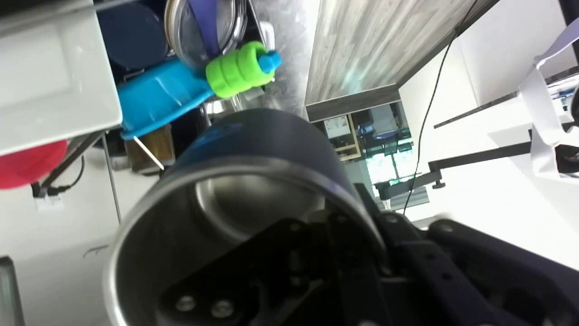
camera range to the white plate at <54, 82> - 25.6 cm.
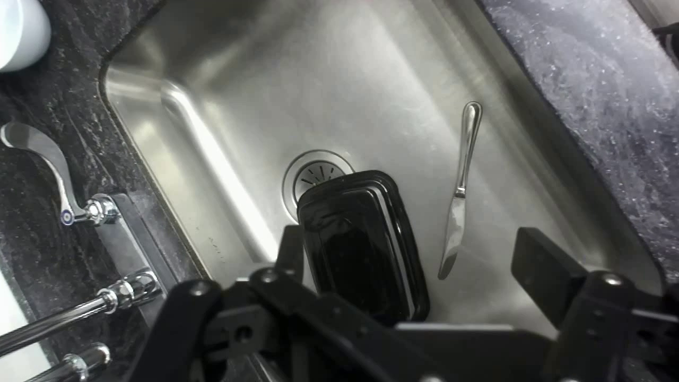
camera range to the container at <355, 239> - 50.7 cm.
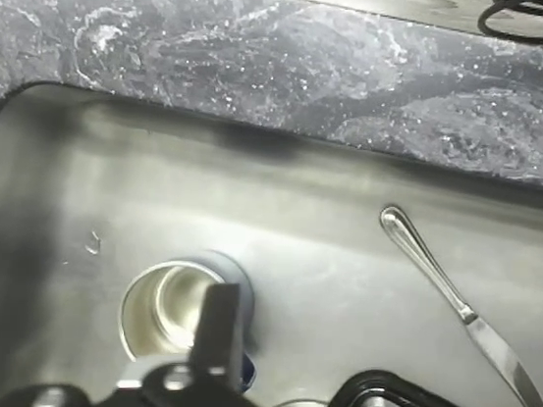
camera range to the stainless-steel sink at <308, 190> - 60.6 cm.
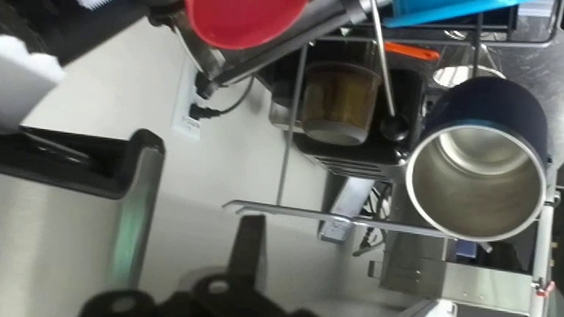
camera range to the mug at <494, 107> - 35.2 cm.
